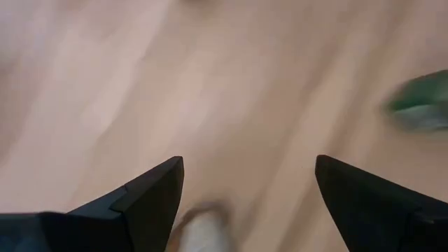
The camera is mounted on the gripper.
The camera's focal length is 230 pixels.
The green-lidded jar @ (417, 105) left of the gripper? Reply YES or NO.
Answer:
NO.
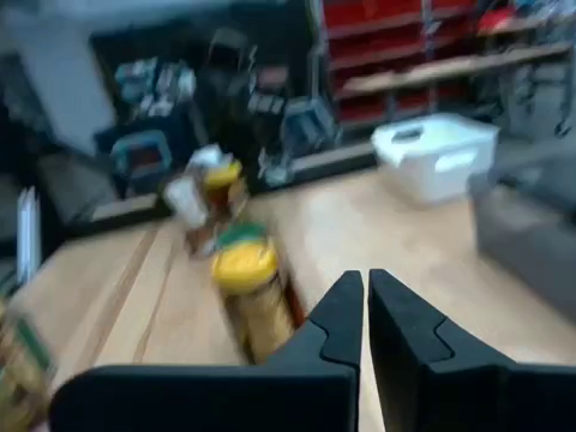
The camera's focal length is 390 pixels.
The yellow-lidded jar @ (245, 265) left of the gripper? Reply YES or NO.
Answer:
YES.
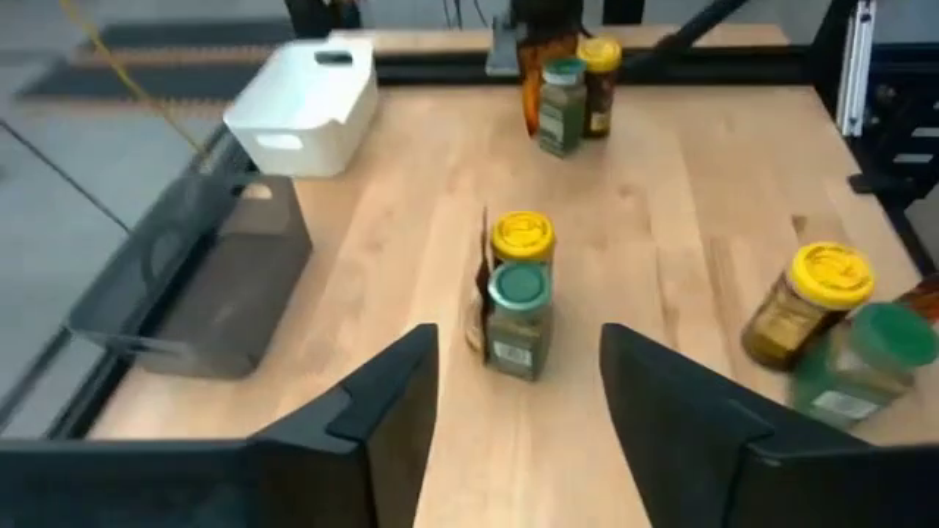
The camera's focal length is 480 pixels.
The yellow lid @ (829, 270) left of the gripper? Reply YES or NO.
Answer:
NO.
